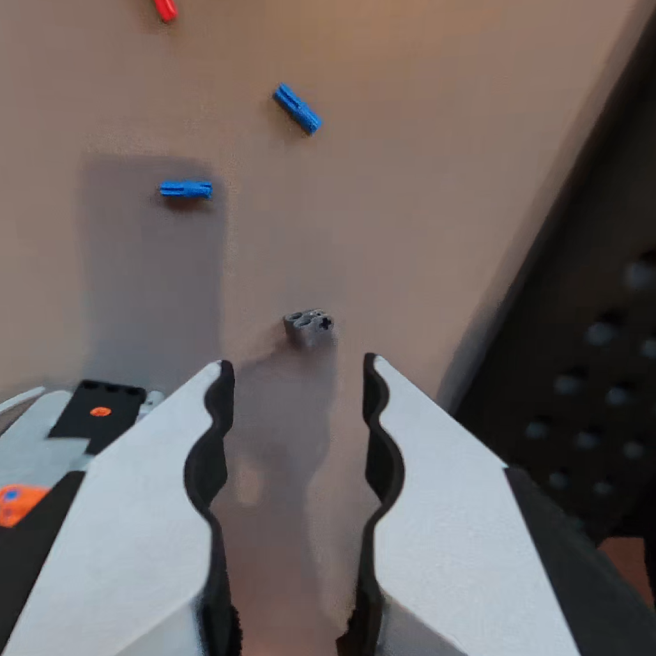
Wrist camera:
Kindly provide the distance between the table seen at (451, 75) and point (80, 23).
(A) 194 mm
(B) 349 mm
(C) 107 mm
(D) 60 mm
C
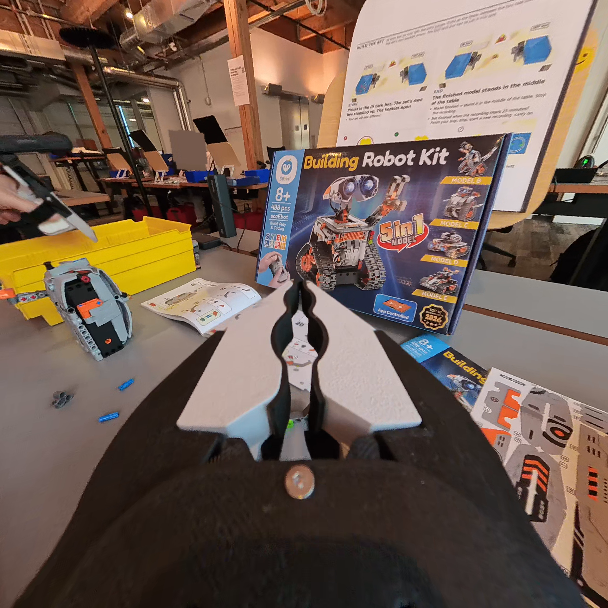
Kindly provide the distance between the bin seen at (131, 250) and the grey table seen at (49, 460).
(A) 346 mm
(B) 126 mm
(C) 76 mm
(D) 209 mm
A
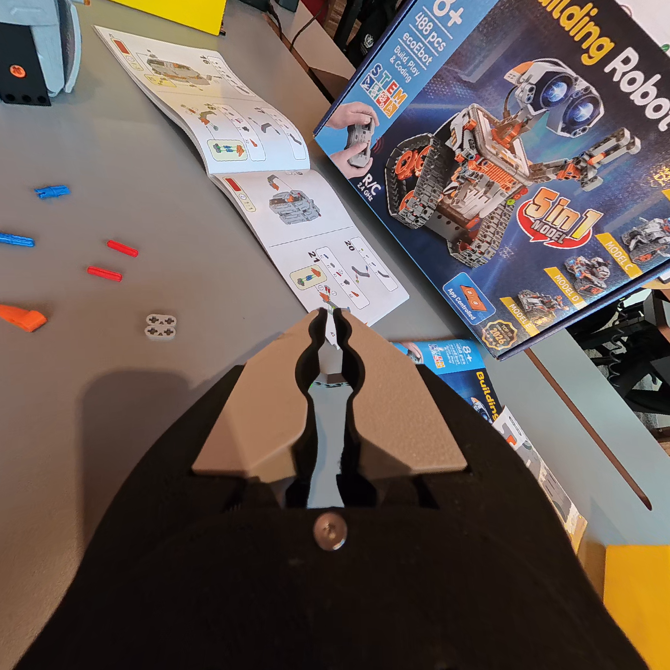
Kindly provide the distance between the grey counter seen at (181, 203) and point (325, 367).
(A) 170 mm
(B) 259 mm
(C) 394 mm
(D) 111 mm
A
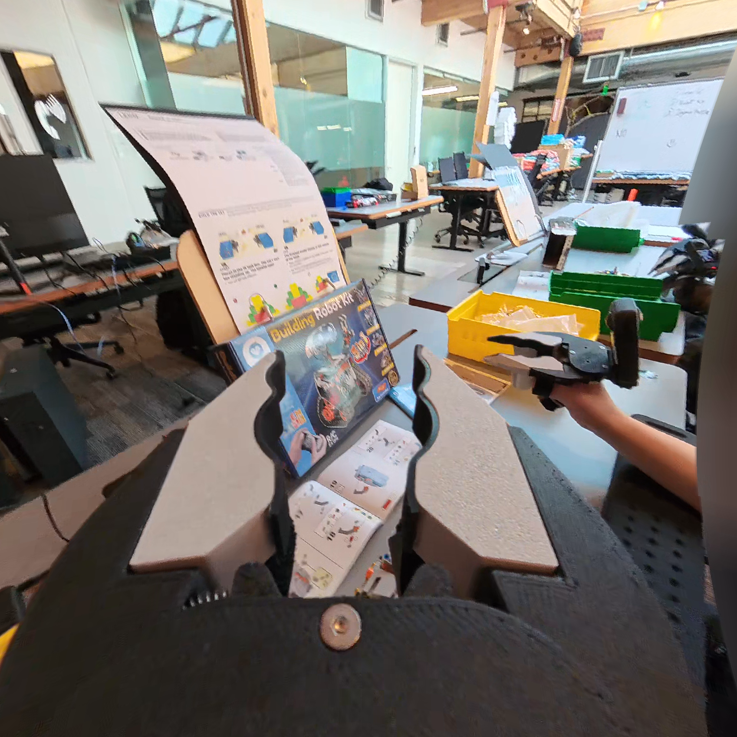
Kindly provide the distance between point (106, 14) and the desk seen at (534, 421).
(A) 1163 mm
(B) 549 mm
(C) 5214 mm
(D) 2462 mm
C
